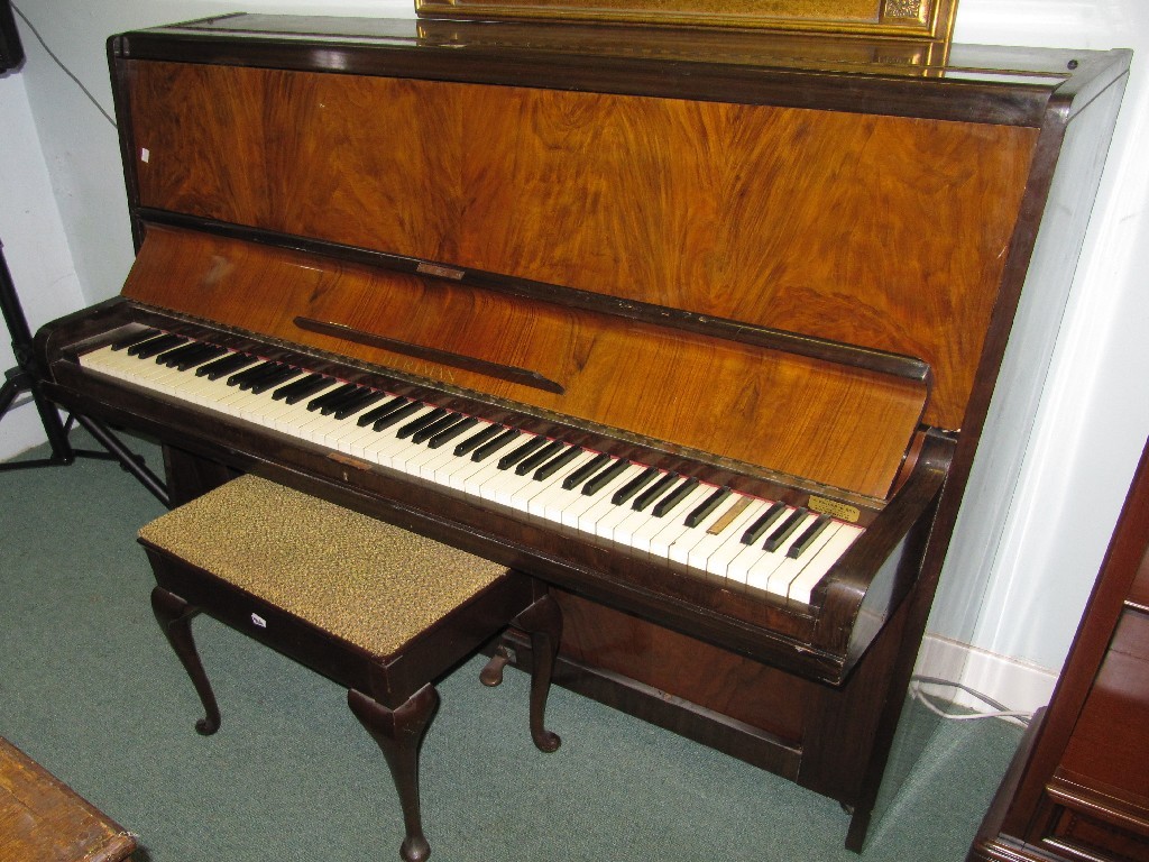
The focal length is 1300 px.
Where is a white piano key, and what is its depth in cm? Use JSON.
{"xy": [823, 562], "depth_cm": 160.1}
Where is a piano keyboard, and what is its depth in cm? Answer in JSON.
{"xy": [498, 468], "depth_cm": 180.6}
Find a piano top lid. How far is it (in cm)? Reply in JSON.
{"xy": [654, 61], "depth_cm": 174.0}
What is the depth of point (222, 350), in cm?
215.5
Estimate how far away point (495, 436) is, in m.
1.876
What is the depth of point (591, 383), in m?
1.842
